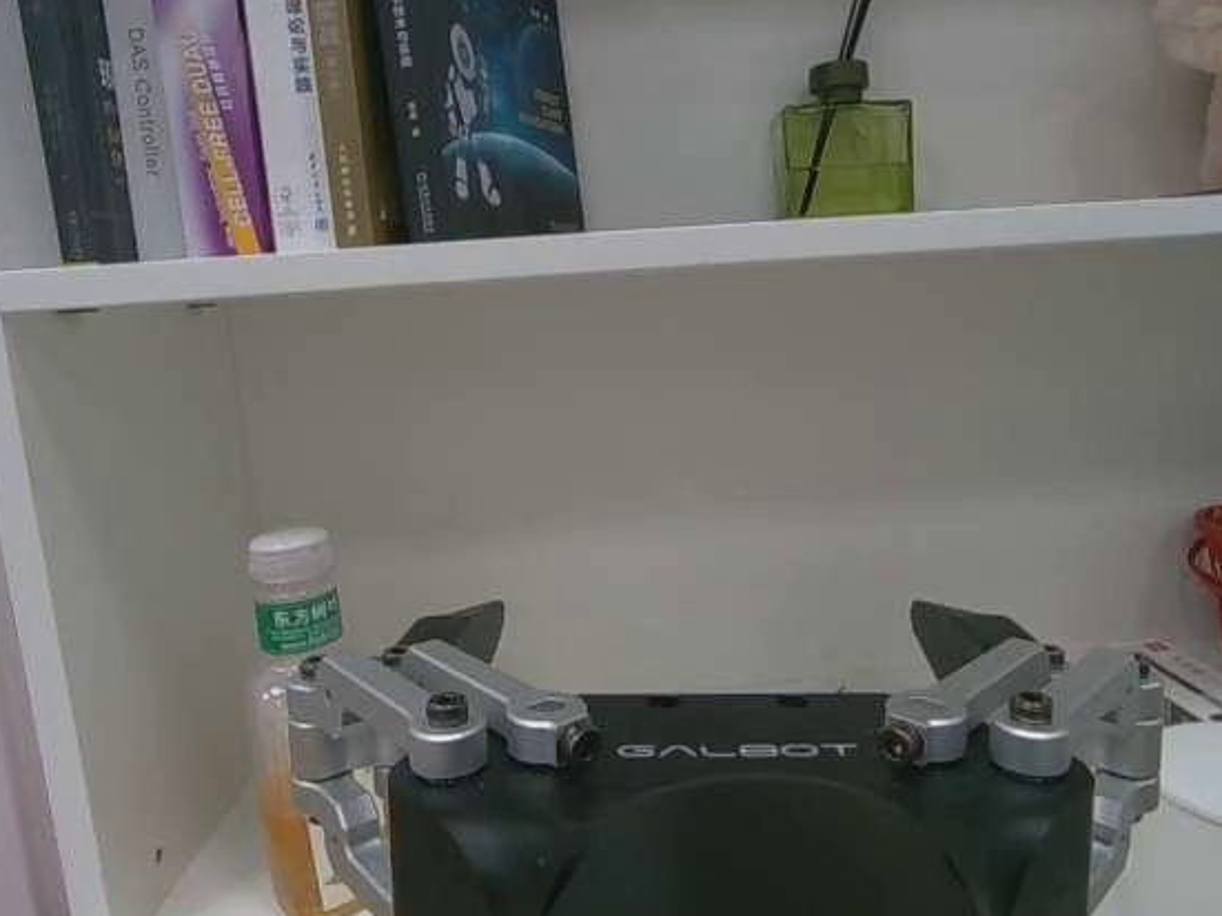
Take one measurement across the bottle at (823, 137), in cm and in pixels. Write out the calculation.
True span ≈ 9.3 cm
Edge pixels: (776, 139), (912, 136)
Span in pixels = √((912 − 776)² + (139 − 136)²) = 136 px
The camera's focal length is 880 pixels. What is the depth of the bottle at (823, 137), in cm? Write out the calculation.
Depth = focal length × true span / span in pixels = 880 × 9.3 / 136 = 60.2 cm
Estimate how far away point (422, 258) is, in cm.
39.3
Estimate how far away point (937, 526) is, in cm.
68.7
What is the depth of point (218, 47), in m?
0.436
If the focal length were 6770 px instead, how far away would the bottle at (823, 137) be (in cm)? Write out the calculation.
Depth = focal length × true span / span in pixels = 6770 × 9.3 / 136 = 462.9 cm
